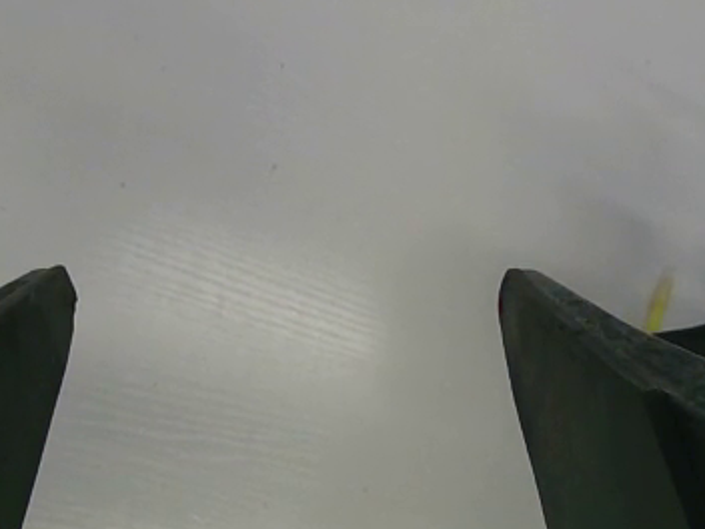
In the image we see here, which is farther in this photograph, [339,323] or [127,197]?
[339,323]

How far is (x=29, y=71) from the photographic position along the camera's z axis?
324 millimetres

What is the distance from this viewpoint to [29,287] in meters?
0.130

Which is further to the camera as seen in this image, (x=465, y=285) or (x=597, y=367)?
(x=465, y=285)

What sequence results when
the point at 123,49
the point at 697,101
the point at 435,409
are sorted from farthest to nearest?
the point at 697,101 > the point at 435,409 > the point at 123,49

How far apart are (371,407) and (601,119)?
25.0cm

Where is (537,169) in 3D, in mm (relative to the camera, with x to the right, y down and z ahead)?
(114, -59, 486)

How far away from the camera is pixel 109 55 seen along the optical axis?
343 mm

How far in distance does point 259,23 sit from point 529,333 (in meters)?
0.290

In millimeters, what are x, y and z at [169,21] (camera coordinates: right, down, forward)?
(-86, -114, 357)

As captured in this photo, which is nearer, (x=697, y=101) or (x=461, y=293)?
(x=461, y=293)

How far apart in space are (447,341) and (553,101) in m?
0.169

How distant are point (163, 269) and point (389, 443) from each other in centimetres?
15.6

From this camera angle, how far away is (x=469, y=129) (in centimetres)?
45.6

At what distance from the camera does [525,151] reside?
0.480 meters

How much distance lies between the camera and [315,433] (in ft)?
1.318

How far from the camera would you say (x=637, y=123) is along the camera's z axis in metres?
0.537

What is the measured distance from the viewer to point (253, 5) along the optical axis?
0.381 meters

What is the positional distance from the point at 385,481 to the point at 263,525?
0.237 feet

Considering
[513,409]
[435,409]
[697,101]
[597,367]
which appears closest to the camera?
[597,367]

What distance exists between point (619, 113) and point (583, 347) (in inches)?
18.03

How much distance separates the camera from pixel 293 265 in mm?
394

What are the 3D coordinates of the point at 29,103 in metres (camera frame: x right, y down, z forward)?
(-0.139, -0.069, 0.324)
